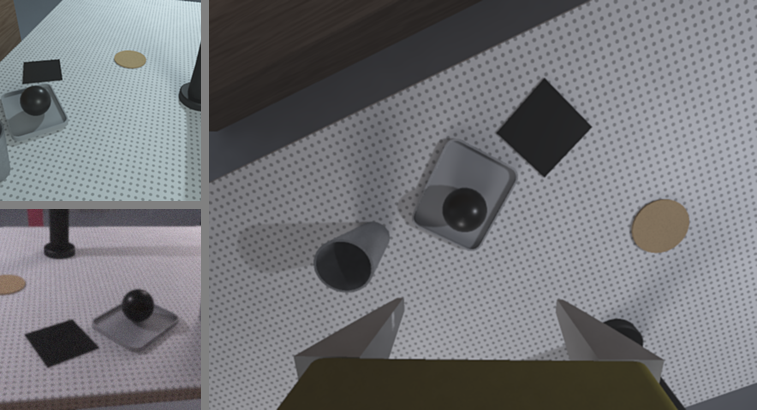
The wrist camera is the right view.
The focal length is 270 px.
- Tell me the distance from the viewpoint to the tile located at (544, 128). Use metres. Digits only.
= 0.395
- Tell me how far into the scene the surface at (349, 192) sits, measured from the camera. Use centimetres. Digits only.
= 41.3
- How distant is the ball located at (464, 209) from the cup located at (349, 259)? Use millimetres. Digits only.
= 190
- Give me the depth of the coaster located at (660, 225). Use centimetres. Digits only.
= 43.8
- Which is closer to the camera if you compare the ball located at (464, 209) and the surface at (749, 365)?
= ball located at (464, 209)
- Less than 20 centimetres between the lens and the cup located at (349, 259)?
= No
